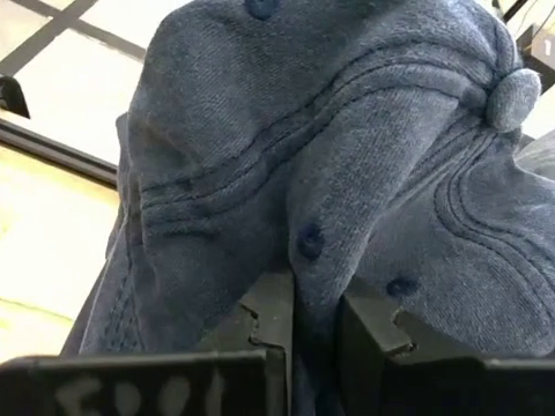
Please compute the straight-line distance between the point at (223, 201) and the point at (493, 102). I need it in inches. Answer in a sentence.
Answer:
The 3D distance between the point at (223, 201) and the point at (493, 102) comes to 3.1 inches.
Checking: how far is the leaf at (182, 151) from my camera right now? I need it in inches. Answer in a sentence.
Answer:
I can't answer that: there isn't a leaf in the photo.
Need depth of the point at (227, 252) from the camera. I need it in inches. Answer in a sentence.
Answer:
Measured from the camera, the point at (227, 252) is 4.2 inches away.
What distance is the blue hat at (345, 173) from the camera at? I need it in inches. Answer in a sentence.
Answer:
Seen from the camera, the blue hat at (345, 173) lies at a depth of 3.5 inches.
